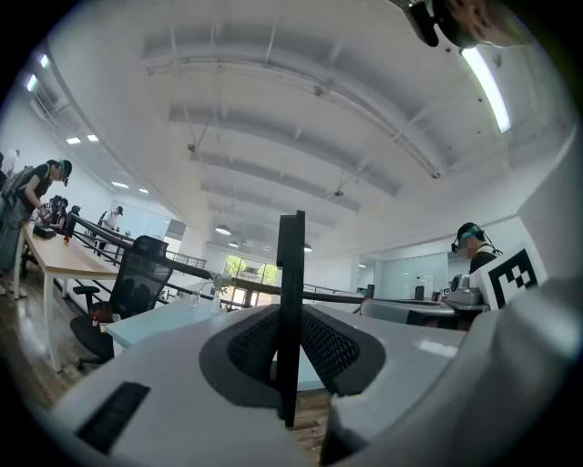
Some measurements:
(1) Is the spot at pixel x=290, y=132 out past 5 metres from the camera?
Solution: no
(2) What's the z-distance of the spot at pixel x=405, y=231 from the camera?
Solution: about 2.74 metres
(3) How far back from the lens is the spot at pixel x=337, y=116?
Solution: about 1.85 metres
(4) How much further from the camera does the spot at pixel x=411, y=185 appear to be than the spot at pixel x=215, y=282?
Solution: about 1.75 metres
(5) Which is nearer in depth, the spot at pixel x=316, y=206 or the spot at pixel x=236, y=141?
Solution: the spot at pixel x=236, y=141
